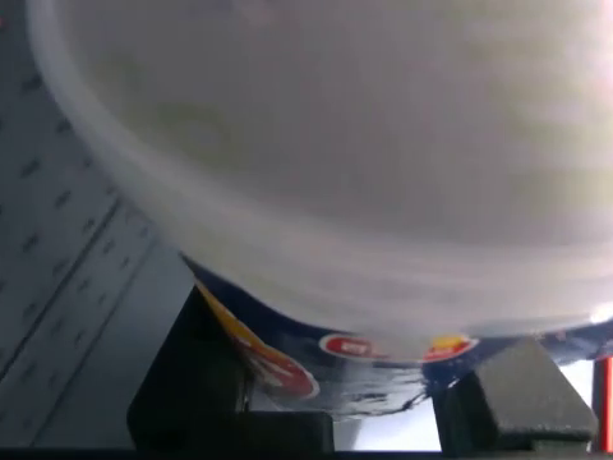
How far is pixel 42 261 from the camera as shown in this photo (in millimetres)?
189

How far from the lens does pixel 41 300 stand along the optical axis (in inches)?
7.71

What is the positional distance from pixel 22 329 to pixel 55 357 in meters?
0.03

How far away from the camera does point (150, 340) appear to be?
249mm

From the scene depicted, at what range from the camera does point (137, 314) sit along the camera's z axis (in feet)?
0.83

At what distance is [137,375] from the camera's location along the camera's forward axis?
0.24 m

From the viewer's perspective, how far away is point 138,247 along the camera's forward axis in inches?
10.17

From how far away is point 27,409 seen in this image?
208mm

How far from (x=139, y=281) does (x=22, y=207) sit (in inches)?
3.99

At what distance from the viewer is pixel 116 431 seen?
229 millimetres

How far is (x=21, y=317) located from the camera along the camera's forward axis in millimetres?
187

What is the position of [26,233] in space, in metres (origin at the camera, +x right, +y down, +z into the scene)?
(-0.119, 0.001, 0.175)

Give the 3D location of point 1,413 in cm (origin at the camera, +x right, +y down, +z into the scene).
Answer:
(-14.4, 8.7, 19.3)

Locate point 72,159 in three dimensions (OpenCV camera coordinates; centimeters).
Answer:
(-10.6, -3.2, 18.8)

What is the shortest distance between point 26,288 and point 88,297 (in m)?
0.04
